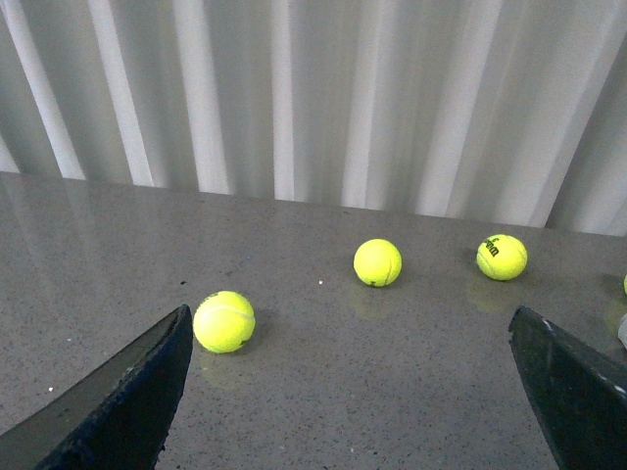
Tell me which of the spot at <542, 168> and the spot at <251, 180> is more distant from the lens.
spot at <251, 180>
I'd like the distance from the camera to the spot at <317, 170>. Use inches. Leave out the unit.
29.1
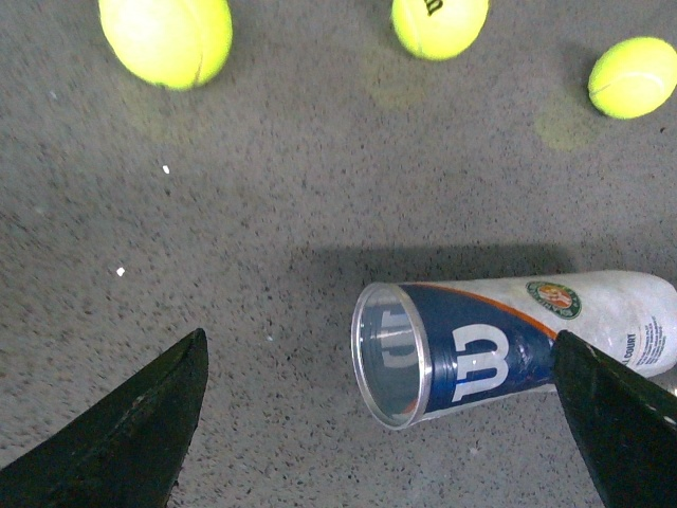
Tell me which of the spot at <493, 446> and the spot at <468, 294> is more distant from the lens.
spot at <493, 446>
I'd like the distance from the camera to the spot at <351, 264>. Use inches. Leave out the unit.
10.2
